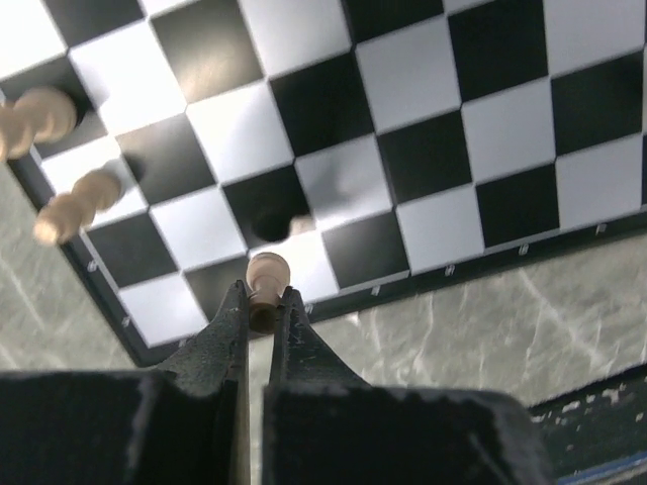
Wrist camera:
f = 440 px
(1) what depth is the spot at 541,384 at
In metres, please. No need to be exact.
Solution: 0.25 m
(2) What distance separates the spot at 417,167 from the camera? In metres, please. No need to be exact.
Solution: 0.17 m
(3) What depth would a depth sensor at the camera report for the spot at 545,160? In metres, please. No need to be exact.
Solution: 0.18 m
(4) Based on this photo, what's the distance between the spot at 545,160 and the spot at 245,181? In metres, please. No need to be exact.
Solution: 0.12 m
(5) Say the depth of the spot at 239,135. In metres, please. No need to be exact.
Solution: 0.16 m
